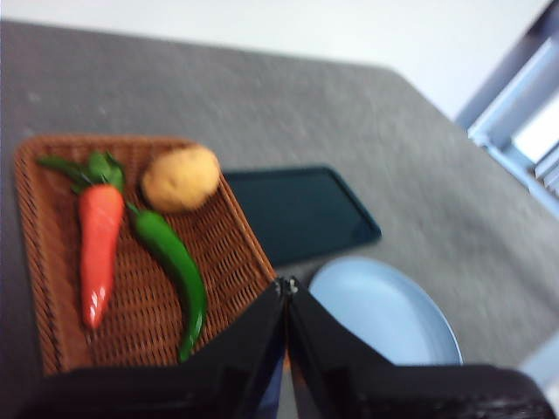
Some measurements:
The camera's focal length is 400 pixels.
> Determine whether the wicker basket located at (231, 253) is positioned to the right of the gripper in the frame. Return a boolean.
False
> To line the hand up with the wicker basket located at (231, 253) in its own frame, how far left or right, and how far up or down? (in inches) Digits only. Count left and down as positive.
(2, 5)
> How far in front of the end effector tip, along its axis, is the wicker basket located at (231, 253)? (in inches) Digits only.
11
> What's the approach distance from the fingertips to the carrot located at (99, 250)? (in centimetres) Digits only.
22
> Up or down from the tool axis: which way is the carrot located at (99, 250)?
down
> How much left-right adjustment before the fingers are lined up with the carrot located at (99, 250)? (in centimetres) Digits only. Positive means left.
17
